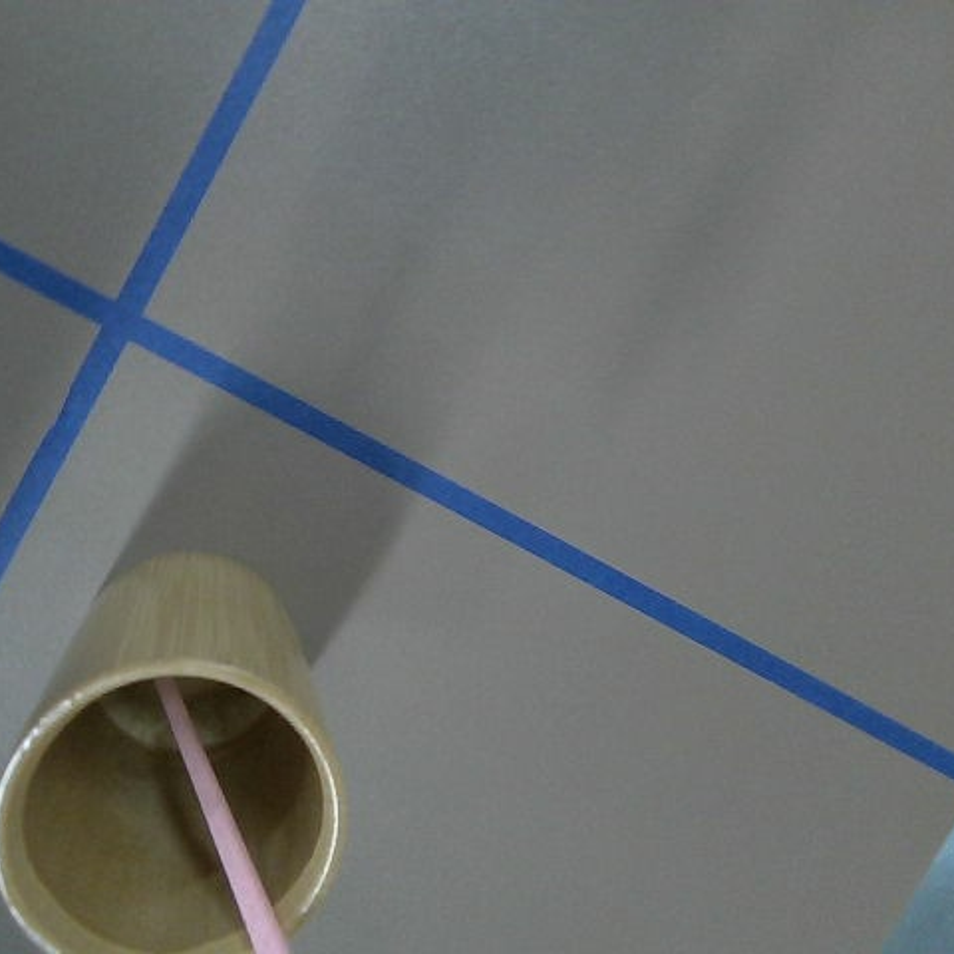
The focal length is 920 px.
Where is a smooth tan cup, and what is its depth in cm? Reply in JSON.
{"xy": [106, 859], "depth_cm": 25.1}
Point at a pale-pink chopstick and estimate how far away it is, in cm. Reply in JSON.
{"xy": [259, 925], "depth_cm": 21.3}
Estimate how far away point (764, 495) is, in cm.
35.4
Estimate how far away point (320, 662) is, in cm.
34.2
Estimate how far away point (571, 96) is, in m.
0.33
